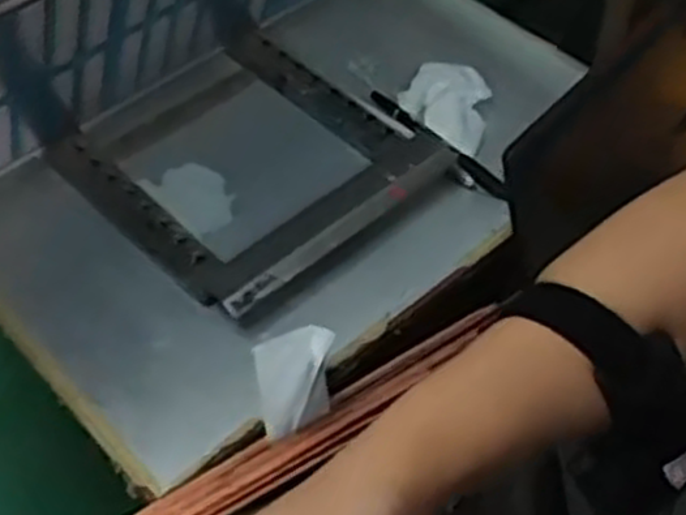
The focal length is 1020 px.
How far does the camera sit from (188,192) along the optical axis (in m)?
0.723

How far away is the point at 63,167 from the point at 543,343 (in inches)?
17.35

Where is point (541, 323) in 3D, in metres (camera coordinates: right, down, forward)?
(0.080, 0.027, 0.406)

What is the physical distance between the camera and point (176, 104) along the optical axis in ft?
2.522

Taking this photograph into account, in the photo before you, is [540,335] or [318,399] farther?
[318,399]

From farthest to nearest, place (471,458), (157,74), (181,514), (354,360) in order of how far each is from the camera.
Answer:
1. (157,74)
2. (354,360)
3. (181,514)
4. (471,458)

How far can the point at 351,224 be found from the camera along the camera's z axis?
2.164 feet

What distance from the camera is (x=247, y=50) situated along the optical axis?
2.596 feet

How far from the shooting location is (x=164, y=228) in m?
0.662

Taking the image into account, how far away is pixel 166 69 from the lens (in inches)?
28.46

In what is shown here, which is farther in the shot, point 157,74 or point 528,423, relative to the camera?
point 157,74

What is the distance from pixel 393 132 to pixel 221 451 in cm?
27.4

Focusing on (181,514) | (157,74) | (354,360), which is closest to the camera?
(181,514)

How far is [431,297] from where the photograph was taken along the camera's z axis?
2.147 feet

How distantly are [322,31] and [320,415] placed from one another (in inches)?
14.45

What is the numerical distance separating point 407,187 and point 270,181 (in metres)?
0.112

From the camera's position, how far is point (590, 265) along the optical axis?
0.425 metres

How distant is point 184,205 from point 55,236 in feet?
0.304

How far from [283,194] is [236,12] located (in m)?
0.169

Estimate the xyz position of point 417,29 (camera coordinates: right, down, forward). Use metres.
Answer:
(0.061, -0.187, 0.827)

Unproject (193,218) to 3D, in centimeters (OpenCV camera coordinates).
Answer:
(-10.4, -2.7, 71.1)

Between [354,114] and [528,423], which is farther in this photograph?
[354,114]

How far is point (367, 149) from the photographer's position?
730mm
